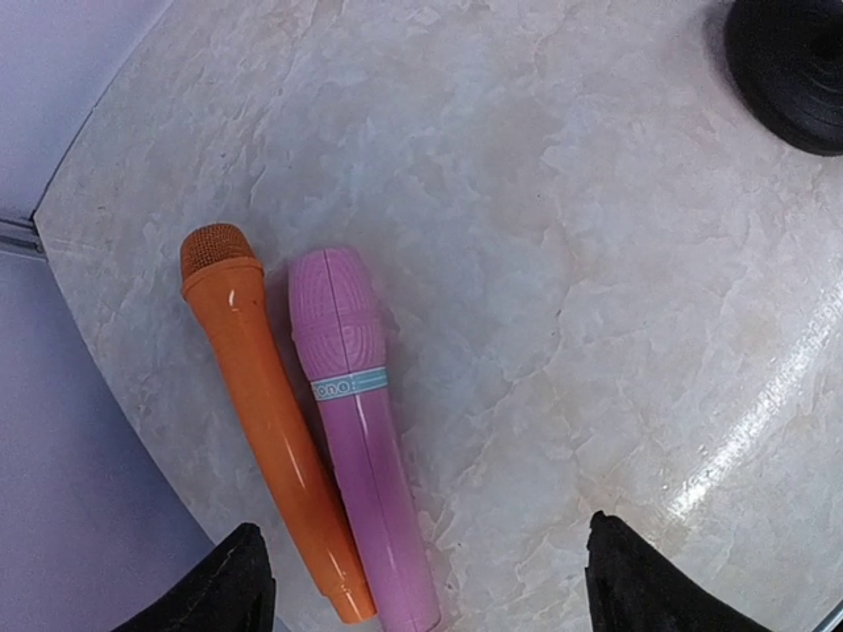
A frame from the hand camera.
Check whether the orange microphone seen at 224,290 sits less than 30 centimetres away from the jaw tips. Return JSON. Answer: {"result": true}
